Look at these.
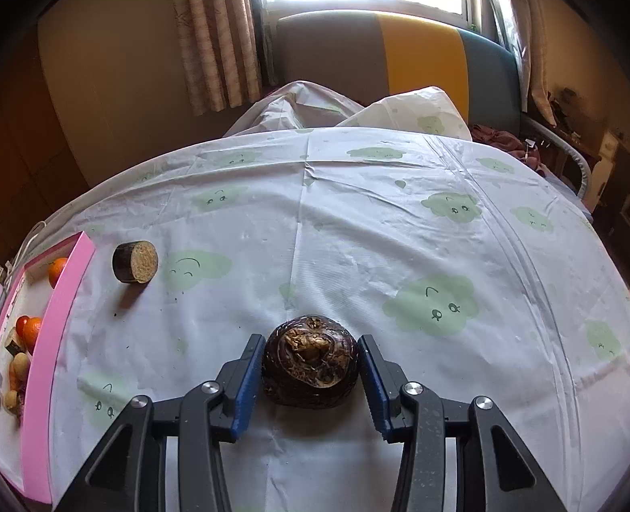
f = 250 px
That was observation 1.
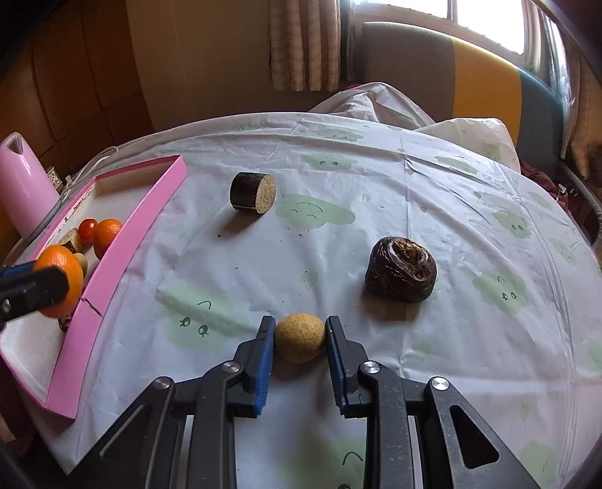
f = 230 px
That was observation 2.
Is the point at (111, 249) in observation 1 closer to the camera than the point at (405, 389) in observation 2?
Nope.
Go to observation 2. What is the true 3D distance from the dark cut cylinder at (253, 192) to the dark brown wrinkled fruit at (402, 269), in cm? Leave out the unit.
12.3
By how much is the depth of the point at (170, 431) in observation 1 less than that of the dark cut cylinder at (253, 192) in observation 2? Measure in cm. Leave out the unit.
11.8
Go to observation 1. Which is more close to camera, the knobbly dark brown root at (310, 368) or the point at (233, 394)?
point at (233, 394)
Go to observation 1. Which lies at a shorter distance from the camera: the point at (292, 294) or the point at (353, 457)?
point at (353, 457)
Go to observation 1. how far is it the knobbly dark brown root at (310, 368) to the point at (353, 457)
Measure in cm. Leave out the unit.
5.0
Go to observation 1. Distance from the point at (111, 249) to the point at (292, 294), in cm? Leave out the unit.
22.8
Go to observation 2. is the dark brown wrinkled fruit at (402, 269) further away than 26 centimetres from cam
Nope.
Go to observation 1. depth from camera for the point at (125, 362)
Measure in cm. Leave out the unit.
12.1
